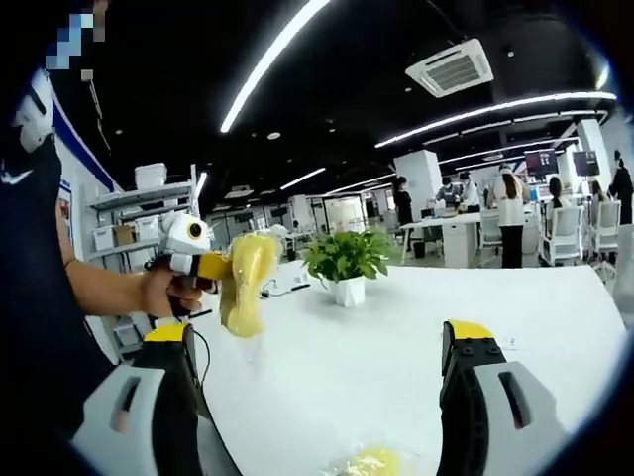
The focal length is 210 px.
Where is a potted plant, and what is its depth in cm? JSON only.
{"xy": [342, 258], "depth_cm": 73.8}
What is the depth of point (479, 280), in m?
0.738
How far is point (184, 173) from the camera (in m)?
3.754
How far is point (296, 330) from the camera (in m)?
0.704
